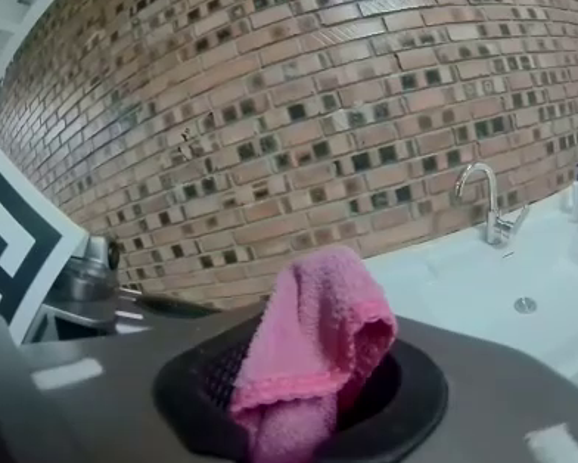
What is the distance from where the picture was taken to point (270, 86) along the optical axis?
0.504 meters

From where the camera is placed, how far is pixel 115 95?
1.846ft

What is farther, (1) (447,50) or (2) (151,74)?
(2) (151,74)

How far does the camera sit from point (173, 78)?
52.6 centimetres

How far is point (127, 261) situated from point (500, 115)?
1377 mm

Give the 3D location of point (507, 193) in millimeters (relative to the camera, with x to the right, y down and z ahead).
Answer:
(695, -94, 513)

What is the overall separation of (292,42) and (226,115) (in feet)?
0.881

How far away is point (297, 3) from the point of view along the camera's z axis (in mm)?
409

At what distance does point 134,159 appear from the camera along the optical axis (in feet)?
2.068

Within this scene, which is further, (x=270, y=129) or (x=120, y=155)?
(x=120, y=155)

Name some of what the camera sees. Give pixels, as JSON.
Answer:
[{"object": "pink cloth", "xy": [314, 353]}]

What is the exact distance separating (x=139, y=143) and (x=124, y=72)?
0.255 meters

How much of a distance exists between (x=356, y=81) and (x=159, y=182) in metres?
0.647

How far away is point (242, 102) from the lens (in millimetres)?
529

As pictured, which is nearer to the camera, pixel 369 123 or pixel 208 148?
pixel 369 123

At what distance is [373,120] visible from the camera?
0.502 meters

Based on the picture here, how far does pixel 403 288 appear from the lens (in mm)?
519

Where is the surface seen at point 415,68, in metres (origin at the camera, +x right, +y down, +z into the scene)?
(0.331, -0.423, 0.433)
